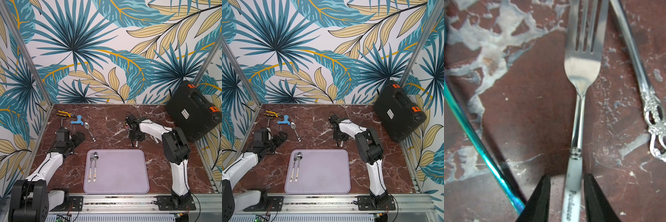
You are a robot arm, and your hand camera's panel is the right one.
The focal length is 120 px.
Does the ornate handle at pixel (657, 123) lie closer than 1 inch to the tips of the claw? No.
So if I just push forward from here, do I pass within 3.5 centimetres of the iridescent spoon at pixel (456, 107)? No.
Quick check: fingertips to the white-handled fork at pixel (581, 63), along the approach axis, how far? 2 centimetres.
